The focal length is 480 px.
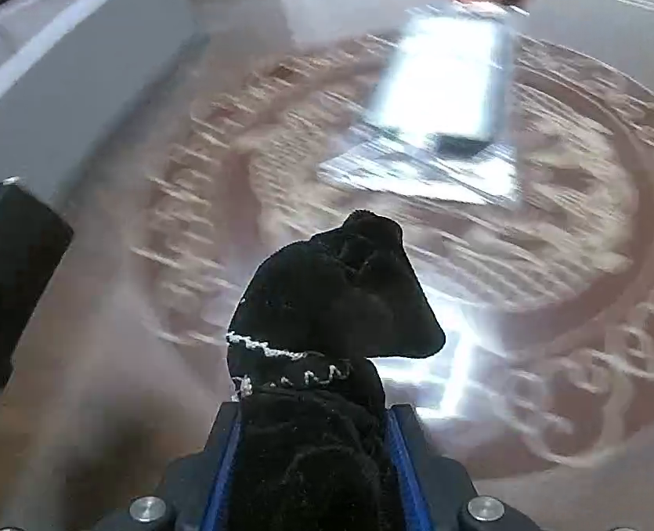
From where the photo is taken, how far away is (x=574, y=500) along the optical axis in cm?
15.0

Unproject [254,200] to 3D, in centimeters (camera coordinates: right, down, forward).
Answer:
(-4.1, -3.8, 27.5)

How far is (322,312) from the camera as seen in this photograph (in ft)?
0.398

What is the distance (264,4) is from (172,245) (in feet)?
1.073

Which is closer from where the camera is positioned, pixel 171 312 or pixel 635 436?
pixel 635 436

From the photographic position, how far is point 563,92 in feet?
0.938

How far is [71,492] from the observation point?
19.0 centimetres

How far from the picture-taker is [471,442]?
0.174 meters

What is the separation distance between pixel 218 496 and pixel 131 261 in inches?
8.54

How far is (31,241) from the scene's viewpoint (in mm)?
147

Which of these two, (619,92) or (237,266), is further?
(619,92)

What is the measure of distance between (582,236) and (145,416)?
0.230m

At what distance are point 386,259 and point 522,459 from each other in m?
0.102

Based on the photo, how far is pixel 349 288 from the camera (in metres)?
0.125

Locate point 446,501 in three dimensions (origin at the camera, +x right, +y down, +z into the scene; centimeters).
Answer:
(2.2, 4.2, 7.7)

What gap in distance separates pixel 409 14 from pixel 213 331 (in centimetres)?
32.2

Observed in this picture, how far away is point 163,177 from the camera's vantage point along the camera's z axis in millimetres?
307

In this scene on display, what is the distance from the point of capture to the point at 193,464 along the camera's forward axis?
0.284 ft

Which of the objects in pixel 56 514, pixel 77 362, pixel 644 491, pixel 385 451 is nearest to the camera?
pixel 385 451

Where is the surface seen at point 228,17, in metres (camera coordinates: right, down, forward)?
(-0.101, -0.263, 0.454)

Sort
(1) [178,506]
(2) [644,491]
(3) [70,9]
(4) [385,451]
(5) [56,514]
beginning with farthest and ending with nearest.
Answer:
(3) [70,9]
(5) [56,514]
(2) [644,491]
(4) [385,451]
(1) [178,506]

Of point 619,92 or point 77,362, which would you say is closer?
point 77,362

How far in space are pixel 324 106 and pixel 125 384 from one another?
0.215 m
